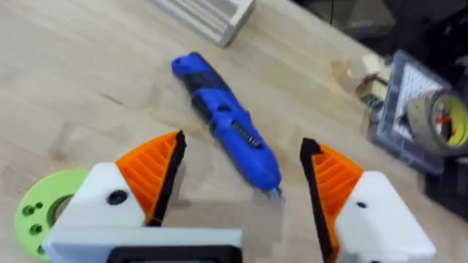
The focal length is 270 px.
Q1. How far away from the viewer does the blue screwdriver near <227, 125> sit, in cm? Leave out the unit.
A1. 32.1

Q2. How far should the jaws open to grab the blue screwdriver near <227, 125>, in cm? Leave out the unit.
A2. 5.2

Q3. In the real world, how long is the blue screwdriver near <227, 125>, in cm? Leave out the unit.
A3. 21.7

